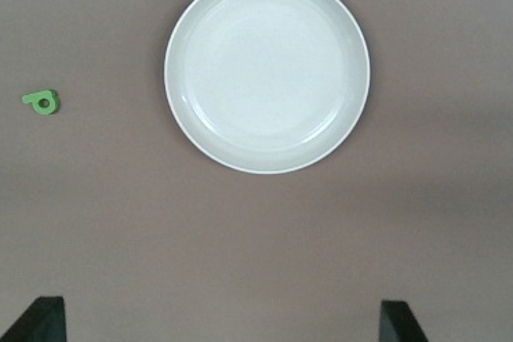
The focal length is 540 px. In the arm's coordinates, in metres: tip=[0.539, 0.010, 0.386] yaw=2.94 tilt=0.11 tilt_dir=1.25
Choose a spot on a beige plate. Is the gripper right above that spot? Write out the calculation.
Beige plate: at (266, 73)
Going straight down, the gripper lands at: (252, 91)
Error right in the image ~ 0.015 m
Error up in the image ~ 0.018 m
Image right, in the arm's axes = (cos(yaw), sin(yaw)) = (cos(2.94), sin(2.94)) = (-0.980, 0.200)
Image up, in the arm's axes = (-sin(yaw), cos(yaw)) = (-0.200, -0.980)
Move = error right * image right + error up * image up = 0.015 * (-0.980, 0.200) + 0.018 * (-0.200, -0.980) = (-0.018, -0.015) m
Goal = tip + move = (0.539, 0.010) + (-0.018, -0.015) = (0.521, -0.005) m
Length of the move = sqrt((-0.018)**2 + (-0.015)**2) = 0.023 m
Lined up (within 0.02 m)? 0.023 >= 0.02, so no
